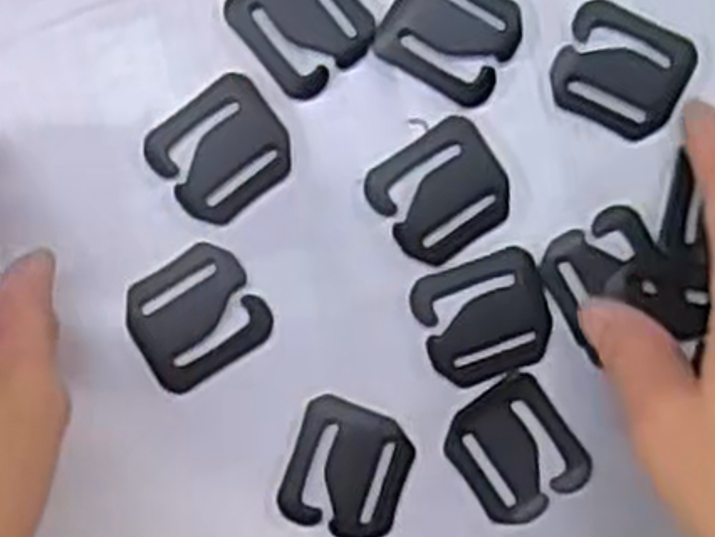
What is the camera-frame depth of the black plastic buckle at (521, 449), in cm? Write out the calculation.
Opposite edges: (470, 402), (546, 508)
Real span across the view ≈ 3.9 cm
Apparent span = √((546 − 470)² + (508 − 402)²) = 130 px
Focal length ≈ 1240 px
Distance = focal length × real span ÷ apparent span = 1240 × 3.9 ÷ 130 = 37.2 cm
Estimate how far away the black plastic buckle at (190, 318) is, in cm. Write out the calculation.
Opposite edges: (133, 342), (245, 270)
Real span across the view ≈ 4.0 cm
Apparent span = √((245 − 133)² + (342 − 270)²) = 133 px
Distance = focal length × real span ÷ apparent span = 1240 × 4.0 ÷ 133 = 37.3 cm
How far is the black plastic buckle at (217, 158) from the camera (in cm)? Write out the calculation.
Opposite edges: (176, 197), (278, 117)
Real span across the view ≈ 3.9 cm
Apparent span = √((278 − 176)² + (197 − 117)²) = 130 px
Distance = focal length × real span ÷ apparent span = 1240 × 3.9 ÷ 130 = 37.2 cm
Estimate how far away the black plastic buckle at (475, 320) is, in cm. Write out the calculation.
Opposite edges: (425, 344), (547, 301)
Real span across the view ≈ 3.9 cm
Apparent span = √((547 − 425)² + (344 − 301)²) = 129 px
Distance = focal length × real span ÷ apparent span = 1240 × 3.9 ÷ 129 = 37.5 cm
